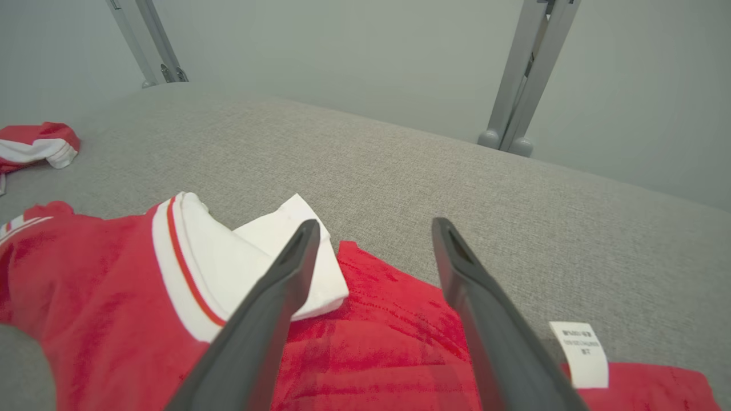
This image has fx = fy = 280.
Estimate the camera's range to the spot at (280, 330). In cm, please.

7.2 cm

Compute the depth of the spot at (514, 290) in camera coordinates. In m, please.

0.182 m

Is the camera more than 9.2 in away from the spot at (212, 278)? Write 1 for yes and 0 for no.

0

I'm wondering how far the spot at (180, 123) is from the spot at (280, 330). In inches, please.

14.9 in

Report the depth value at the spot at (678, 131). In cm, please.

42.3 cm

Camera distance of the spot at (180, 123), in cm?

35.5 cm

